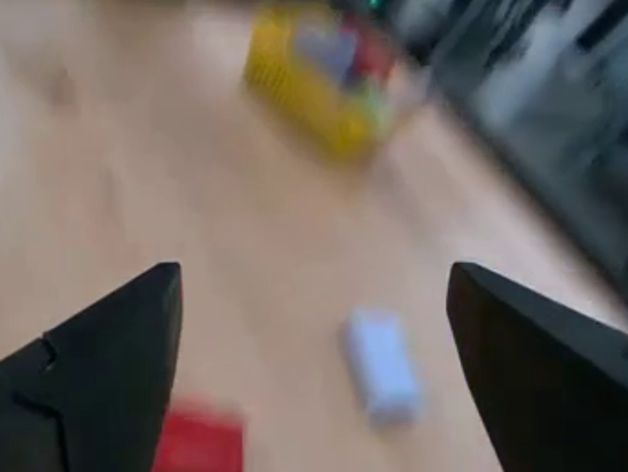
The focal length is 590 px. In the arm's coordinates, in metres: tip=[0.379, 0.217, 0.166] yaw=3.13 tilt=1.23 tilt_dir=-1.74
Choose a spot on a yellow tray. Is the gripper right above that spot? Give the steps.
Yellow tray: at (328, 93)
Spot straight below the gripper: below the image
Error right in the image ≈ 0.110 m
Error up in the image ≈ 0.351 m
Image right, in the arm's axes = (cos(yaw), sin(yaw)) = (cos(3.13), sin(3.13)) = (-1.000, 0.012)
Image up, in the arm's axes = (-sin(yaw), cos(yaw)) = (-0.012, -1.000)
Move = error right × image right + error up × image up = 0.110 × (-1.000, 0.012) + 0.351 × (-0.012, -1.000) = (-0.114, -0.350) m
Target = tip + move = (0.379, 0.217) + (-0.114, -0.350) = (0.265, -0.133) m
Distance to move = √((-0.114)² + (-0.350)²) = 0.368 m
Lined up (within 0.02 m)? 0.368 ≥ 0.02, so no
